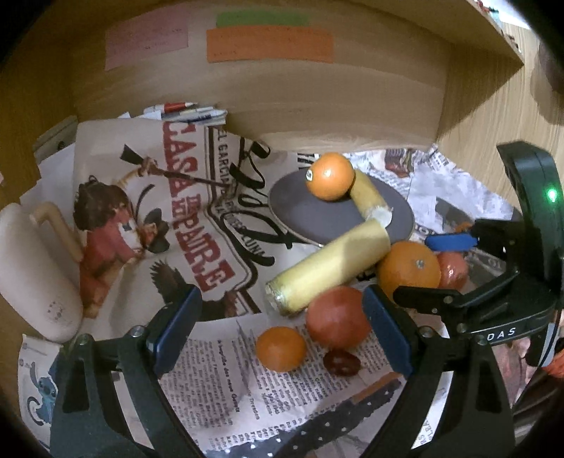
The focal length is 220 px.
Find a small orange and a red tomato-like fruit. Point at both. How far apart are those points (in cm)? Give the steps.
Small orange: at (330, 177), depth ≈ 25.8 cm
Red tomato-like fruit: at (335, 319), depth ≈ 13.0 cm
Gap across the image ≈ 12.4 cm
Depth gap = 25.8 − 13.0 = 12.8 cm
Distance = √(gap across the image² + depth gap²) = √(12.4² + 12.8²) = 17.8 cm
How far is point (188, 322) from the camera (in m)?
0.088
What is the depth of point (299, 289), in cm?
16.1
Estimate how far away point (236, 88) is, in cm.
28.9
